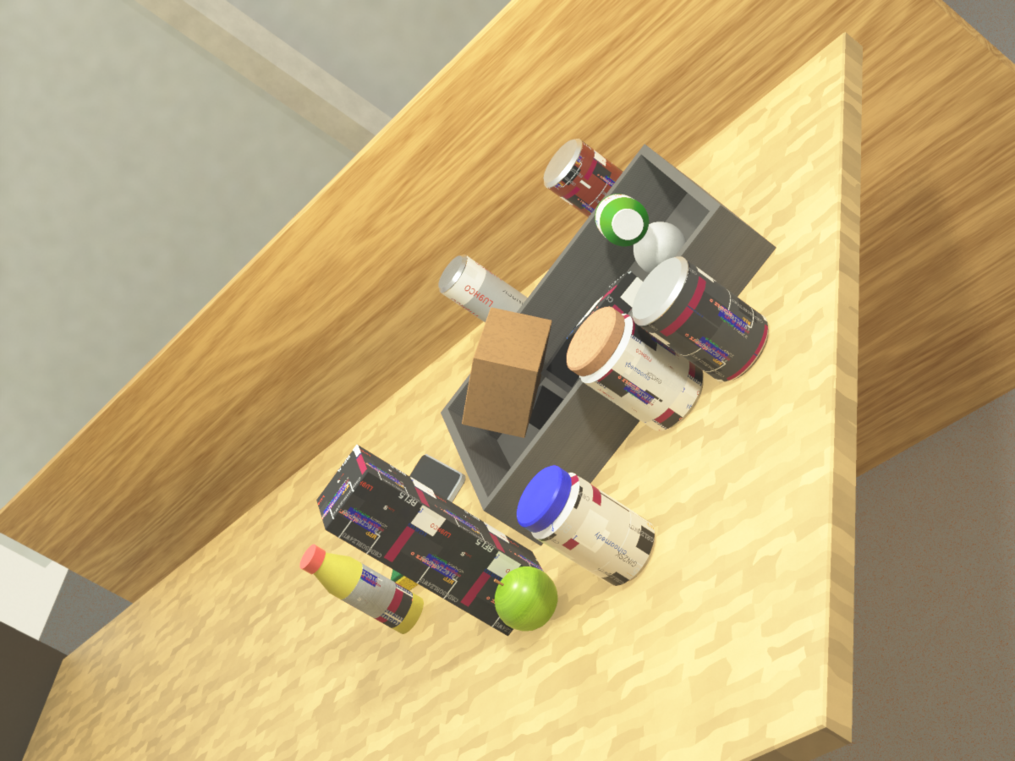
the box at (420, 534) camera depth:
1.53 m
the jar at (586, 525) camera depth:
1.42 m
the bottle at (364, 588) camera depth:
1.76 m
point (390, 429) camera depth:
2.18 m
point (574, 271) camera depth:
1.81 m
point (488, 340) camera depth:
1.69 m
